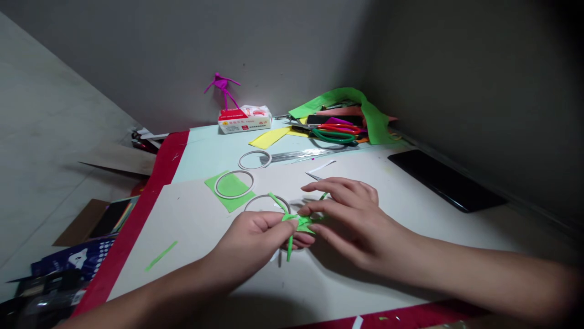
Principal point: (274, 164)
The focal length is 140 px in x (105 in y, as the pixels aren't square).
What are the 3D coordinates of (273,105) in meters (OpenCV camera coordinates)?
(-0.003, -0.272, 0.491)

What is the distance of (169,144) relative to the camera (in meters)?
0.480

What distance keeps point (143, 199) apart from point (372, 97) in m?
0.721

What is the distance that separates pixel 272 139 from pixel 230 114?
0.167 meters

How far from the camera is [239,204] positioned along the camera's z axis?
0.864 ft

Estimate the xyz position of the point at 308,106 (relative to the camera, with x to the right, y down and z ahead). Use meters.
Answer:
(0.118, -0.274, 0.503)

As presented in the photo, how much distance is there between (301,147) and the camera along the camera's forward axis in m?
0.386

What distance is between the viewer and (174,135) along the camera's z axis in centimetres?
52.5

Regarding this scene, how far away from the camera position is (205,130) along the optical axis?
0.502 meters

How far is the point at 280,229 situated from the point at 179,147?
468 millimetres

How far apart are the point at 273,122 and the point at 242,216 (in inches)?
17.41

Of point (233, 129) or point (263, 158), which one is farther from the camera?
point (233, 129)

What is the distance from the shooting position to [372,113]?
1.260 feet

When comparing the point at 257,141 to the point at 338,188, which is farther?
the point at 257,141

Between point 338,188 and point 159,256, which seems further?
point 159,256

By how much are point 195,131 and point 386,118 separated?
58.8cm

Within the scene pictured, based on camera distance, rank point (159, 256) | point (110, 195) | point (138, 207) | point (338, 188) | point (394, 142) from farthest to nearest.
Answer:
point (110, 195) > point (394, 142) > point (138, 207) > point (159, 256) > point (338, 188)

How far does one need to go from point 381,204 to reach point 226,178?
29.7 cm

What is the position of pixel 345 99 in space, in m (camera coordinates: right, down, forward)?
(0.250, -0.304, 0.499)

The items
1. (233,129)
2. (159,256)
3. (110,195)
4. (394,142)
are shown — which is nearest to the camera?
(159,256)

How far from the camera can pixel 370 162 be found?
30.5cm

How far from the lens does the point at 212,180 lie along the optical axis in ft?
1.039

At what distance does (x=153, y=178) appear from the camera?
0.366m
